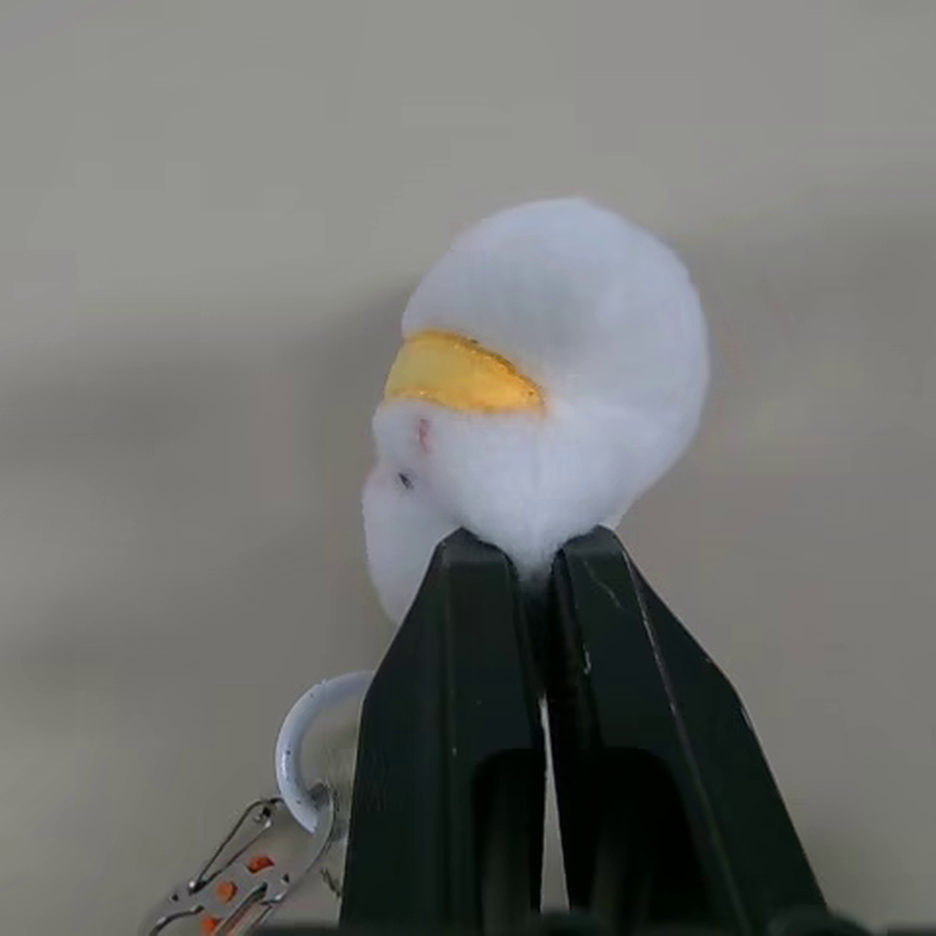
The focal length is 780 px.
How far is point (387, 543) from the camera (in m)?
0.10
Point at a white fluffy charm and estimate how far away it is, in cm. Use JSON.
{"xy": [558, 359], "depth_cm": 8.6}
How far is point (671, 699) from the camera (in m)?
0.07
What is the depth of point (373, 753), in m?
0.06
